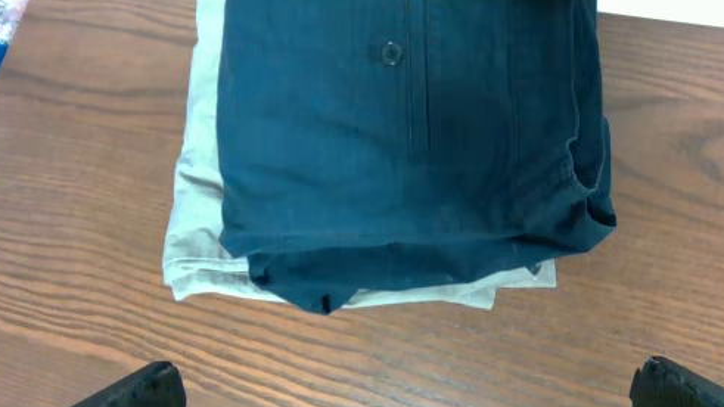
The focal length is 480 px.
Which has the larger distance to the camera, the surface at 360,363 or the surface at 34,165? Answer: I think the surface at 34,165.
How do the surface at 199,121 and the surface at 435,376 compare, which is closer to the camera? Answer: Going with the surface at 435,376.
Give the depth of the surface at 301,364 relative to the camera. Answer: It's roughly 13.8 inches from the lens.
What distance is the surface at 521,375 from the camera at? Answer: It's 12.4 inches away.
